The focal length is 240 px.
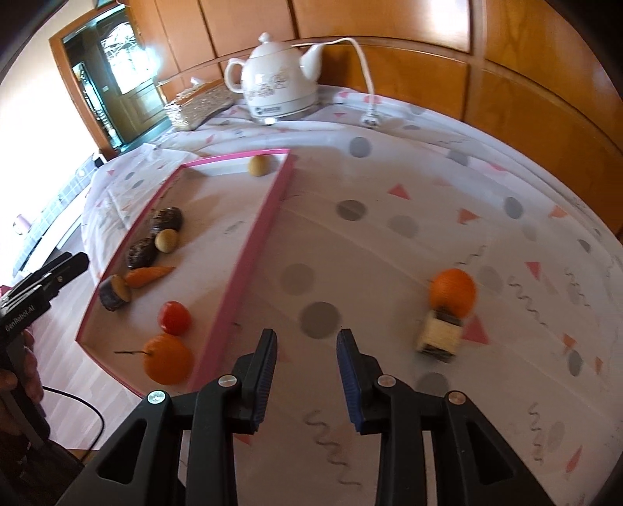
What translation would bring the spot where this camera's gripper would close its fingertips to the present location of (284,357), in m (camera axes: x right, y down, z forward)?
(-0.017, 0.026, 0.037)

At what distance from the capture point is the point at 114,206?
14.23 inches

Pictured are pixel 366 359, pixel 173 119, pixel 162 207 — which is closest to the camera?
pixel 366 359

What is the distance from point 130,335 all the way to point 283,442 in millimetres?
182

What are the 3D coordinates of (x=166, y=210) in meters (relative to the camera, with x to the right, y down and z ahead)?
(-0.168, -0.074, 0.246)

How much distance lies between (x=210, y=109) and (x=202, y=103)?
0.112ft

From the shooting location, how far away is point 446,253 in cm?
19.6

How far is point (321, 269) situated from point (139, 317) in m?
0.19

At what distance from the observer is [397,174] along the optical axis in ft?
0.84

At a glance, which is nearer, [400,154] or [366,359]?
[366,359]

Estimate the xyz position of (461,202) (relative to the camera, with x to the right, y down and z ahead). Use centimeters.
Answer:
(18.0, -8.0, 22.7)

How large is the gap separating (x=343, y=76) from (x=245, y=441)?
1.942 ft

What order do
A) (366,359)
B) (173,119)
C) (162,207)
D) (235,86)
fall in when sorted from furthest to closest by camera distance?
(173,119)
(235,86)
(162,207)
(366,359)

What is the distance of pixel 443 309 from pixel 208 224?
0.25m

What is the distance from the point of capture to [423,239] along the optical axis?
0.680 ft

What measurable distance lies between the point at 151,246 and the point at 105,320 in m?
0.11

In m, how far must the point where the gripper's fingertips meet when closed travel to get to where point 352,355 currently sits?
0.04

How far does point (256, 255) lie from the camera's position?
0.693 feet

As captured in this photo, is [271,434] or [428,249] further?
[428,249]

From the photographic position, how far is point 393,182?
25.1 centimetres

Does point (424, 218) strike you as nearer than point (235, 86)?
Yes

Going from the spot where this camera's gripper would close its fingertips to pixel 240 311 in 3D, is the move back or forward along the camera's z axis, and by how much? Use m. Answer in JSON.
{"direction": "forward", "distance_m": 0.061}

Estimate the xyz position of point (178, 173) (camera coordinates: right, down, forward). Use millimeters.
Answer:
(-194, -151, 307)

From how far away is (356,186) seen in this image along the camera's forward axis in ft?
0.83

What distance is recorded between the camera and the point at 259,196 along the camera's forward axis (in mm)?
263

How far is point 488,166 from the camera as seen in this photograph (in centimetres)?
21.4

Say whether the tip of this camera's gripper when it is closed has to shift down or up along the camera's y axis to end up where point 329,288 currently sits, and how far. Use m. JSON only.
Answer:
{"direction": "up", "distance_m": 0.023}
